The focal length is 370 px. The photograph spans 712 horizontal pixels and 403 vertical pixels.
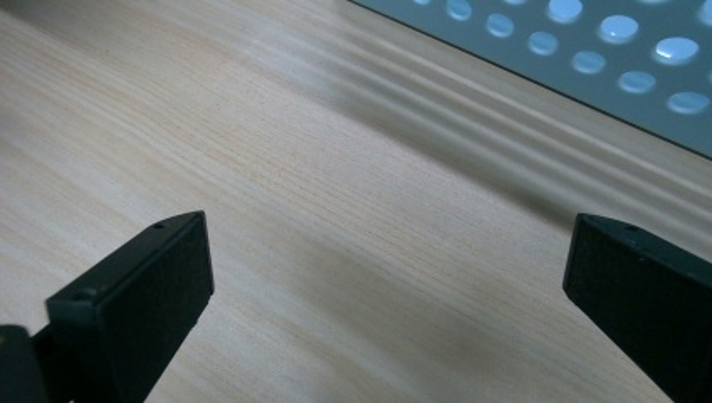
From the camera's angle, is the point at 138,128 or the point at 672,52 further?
the point at 138,128

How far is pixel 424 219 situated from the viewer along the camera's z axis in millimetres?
131

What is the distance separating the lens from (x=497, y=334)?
12.0 centimetres

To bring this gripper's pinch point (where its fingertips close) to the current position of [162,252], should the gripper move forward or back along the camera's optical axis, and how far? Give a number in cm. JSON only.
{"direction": "back", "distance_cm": 5.1}

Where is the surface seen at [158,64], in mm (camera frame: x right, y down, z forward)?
(-86, -60, 158)

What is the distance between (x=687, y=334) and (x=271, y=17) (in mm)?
169

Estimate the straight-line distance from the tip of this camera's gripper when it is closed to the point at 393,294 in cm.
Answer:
3.0

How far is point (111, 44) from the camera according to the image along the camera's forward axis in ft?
0.537

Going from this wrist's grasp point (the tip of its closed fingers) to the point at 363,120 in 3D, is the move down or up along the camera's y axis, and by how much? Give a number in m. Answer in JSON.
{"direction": "up", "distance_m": 0.038}

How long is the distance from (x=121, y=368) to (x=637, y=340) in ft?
0.306

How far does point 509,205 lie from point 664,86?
56 mm

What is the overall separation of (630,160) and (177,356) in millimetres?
175

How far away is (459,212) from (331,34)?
91mm

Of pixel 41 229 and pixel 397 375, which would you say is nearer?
pixel 397 375

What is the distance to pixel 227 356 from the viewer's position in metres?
0.127

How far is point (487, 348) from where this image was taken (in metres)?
0.119

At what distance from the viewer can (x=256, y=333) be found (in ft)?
0.418

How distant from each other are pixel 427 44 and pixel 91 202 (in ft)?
0.491

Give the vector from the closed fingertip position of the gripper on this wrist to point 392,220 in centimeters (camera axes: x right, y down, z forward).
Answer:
(0.4, 0.1, 2.0)

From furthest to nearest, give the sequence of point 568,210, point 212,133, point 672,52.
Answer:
point 212,133 > point 568,210 > point 672,52

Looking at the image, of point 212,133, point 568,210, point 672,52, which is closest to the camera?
point 672,52

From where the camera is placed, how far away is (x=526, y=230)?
0.415 ft

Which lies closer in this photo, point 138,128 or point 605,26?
point 605,26

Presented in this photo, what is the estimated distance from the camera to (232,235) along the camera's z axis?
137 mm

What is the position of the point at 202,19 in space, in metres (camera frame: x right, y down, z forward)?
(-0.068, -0.081, 0.162)

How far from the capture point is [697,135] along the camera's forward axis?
0.117 metres

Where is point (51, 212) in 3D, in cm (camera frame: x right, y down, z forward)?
(-12.3, 0.5, 14.7)
